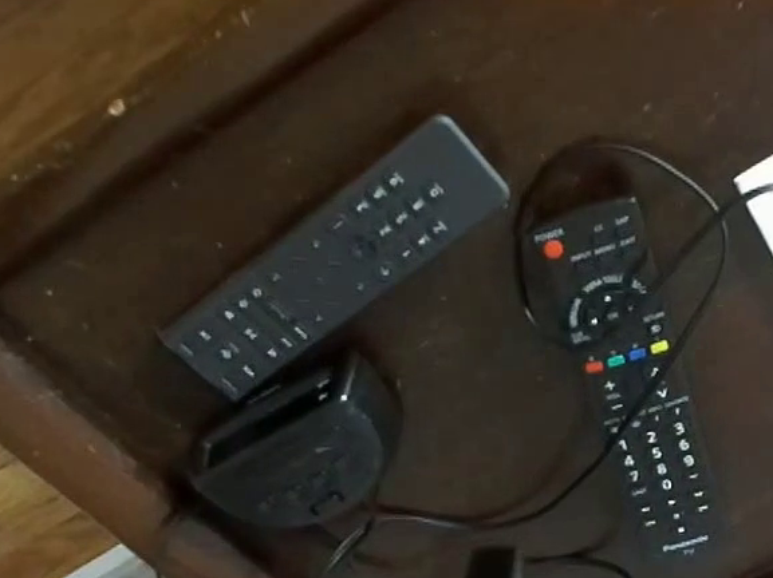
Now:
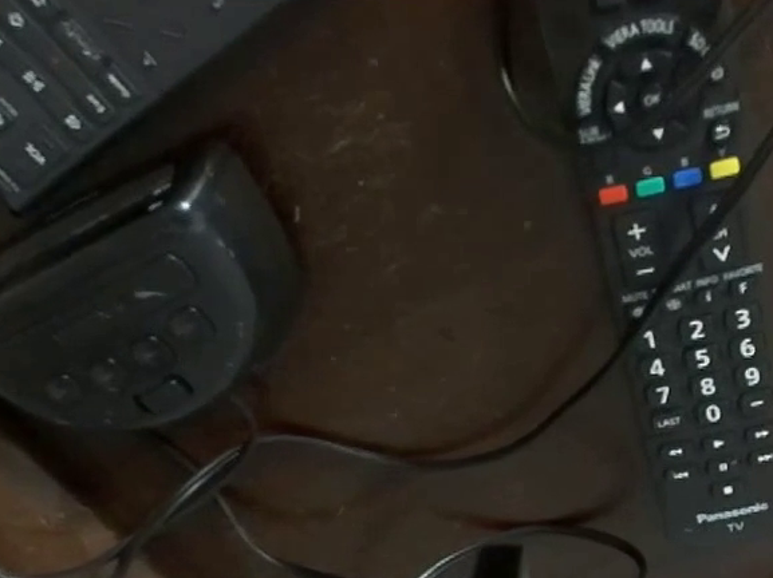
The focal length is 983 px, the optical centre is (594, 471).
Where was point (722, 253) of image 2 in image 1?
[663, 393]
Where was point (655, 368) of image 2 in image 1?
[628, 461]
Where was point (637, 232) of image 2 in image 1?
[609, 385]
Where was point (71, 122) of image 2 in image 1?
[271, 353]
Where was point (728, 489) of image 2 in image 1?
[681, 529]
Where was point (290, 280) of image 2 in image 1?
[397, 425]
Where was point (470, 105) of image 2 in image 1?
[503, 316]
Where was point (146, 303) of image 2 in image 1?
[321, 454]
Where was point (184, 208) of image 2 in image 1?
[343, 399]
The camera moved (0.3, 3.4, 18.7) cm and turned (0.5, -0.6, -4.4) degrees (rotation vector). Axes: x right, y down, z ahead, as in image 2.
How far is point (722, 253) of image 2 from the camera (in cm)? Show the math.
In image 1: (663, 393)
Lens distortion: small
Without the rotation = (663, 393) rotated by (-0.5, 0.6, 4.4) degrees = (679, 407)
Disparity in y = 407 - 253 = 154 px
Pixels from centre = 407 - 471 = -64 px
Depth = (focal length * move down - pixels from centre * move ahead) / disparity = (983 * 3.4 - (-64) * 18.7) / 154 = (3342.2 - (-1196.8)) / 154 = 4539 / 154 = 29.5 cm
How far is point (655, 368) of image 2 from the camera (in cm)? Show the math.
In image 1: (628, 461)
Lens distortion: small
Without the rotation = (628, 461) rotated by (-0.5, 0.6, 4.4) degrees = (639, 473)
Disparity in y = 473 - 368 = 105 px
Pixels from centre = 473 - 471 = 2 px
Depth = (focal length * move down - pixels from centre * move ahead) / disparity = (983 * 3.4 - 2 * 18.7) / 105 = (3342.2 - 37.4) / 105 = 3304.8 / 105 = 31.5 cm
